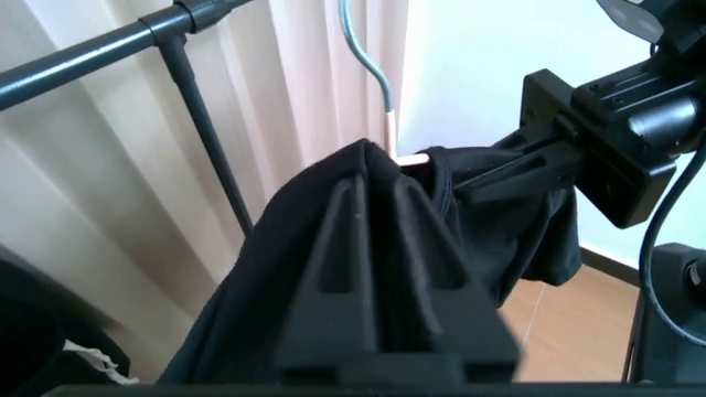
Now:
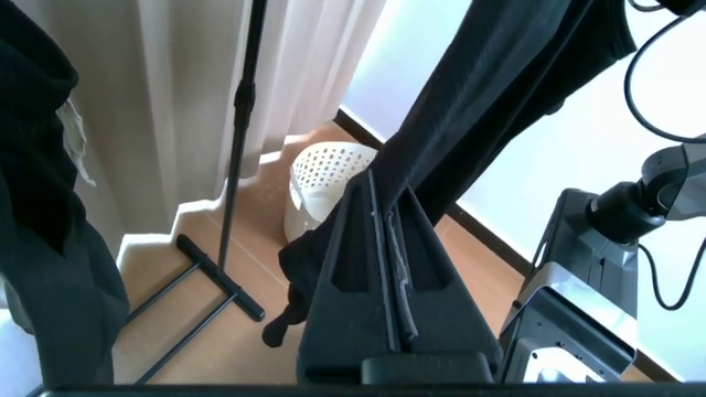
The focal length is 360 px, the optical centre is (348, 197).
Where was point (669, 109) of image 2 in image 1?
out of view
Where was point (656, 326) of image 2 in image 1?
out of view
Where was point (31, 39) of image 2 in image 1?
[34, 313]
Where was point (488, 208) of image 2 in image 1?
[592, 234]
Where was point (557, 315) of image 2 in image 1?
out of view
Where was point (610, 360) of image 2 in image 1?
out of view
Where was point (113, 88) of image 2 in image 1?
[163, 257]
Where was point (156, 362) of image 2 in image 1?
out of view
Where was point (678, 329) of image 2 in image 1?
out of view
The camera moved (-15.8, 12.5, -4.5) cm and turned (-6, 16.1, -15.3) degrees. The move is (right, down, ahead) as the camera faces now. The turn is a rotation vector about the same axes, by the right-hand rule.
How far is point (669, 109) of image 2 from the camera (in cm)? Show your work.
In image 1: out of view, so can't triangulate
Depth ≈ 110.0 cm
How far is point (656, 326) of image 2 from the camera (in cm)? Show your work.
In image 1: out of view, so can't triangulate
Depth ≈ 143.2 cm
